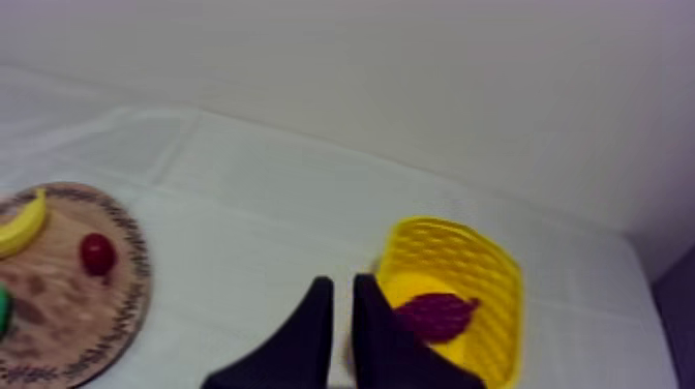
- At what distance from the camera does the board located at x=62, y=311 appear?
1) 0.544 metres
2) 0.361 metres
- 2
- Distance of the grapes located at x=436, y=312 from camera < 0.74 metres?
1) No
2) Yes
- 2
